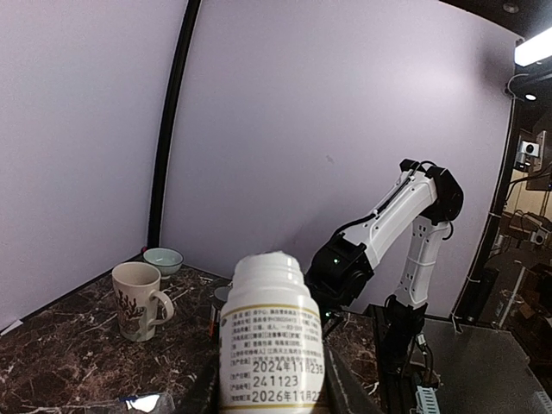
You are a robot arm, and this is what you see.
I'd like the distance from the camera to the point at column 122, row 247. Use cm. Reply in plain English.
Somewhere near 80.6 centimeters.

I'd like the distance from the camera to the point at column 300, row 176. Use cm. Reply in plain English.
Somewhere near 81.2 centimeters.

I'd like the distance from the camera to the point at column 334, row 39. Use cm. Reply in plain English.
Somewhere near 71.1 centimeters.

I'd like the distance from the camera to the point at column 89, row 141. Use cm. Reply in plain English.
Somewhere near 58.8 centimeters.

